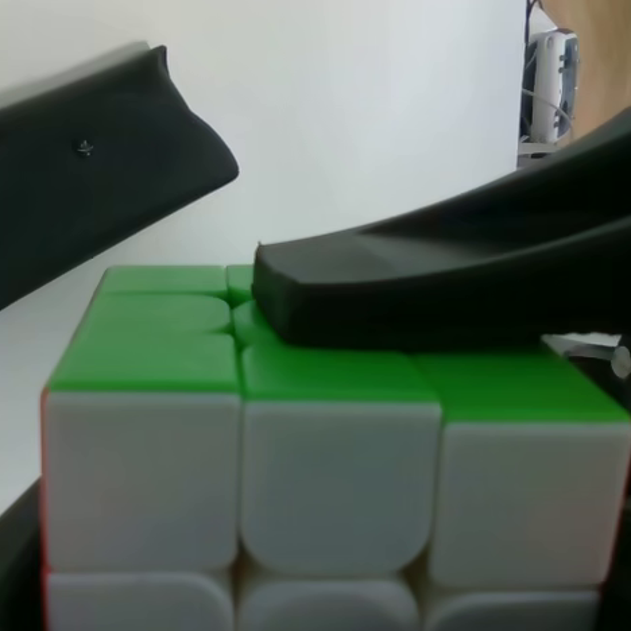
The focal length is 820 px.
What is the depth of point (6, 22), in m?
0.33
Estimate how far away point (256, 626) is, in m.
0.08
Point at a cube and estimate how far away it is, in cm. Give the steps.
Pixel: (340, 424)
Edge pixels: (340, 351), (340, 575)
Span in pixels = 575 - 351 = 224 px
Actual span ≈ 2.2 cm
Depth = focal length * actual span / span in pixels = 820 * 2.2 / 224 = 8.1 cm
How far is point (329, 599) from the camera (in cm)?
8.0
